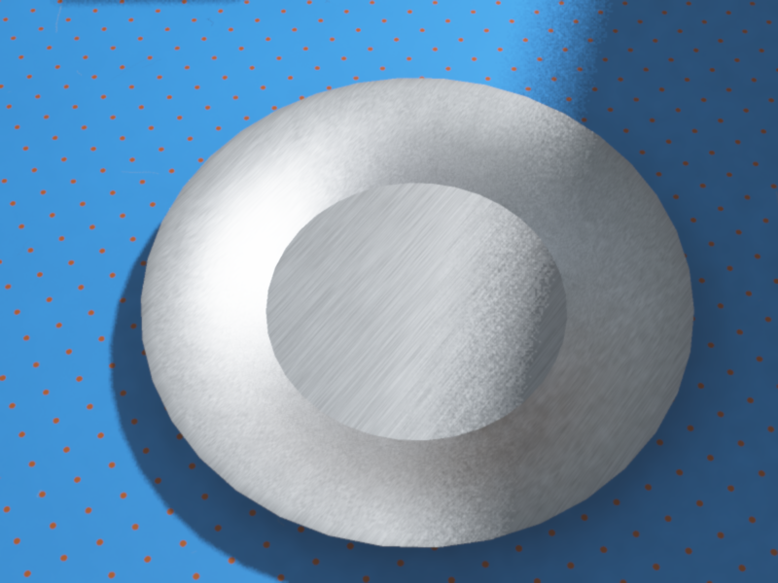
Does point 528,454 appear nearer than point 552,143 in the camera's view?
Yes

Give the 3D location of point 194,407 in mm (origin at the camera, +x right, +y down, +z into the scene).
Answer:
(-54, 32, 329)

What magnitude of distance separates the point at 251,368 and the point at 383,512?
0.196 ft

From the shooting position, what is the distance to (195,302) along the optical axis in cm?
35.0

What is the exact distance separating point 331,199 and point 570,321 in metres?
0.085

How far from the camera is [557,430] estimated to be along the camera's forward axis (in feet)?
1.073

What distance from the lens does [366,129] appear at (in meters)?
0.384

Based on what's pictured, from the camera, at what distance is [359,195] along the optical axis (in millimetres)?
379

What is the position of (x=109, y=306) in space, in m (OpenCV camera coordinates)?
(-0.085, 0.005, 0.363)

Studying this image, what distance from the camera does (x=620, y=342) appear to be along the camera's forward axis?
1.119 ft

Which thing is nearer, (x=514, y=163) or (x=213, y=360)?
(x=213, y=360)

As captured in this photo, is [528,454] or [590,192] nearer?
[528,454]

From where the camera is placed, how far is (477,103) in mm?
386

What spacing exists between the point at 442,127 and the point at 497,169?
0.023 m

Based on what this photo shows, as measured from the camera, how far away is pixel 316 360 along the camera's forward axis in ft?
1.140

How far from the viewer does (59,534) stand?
0.325 metres
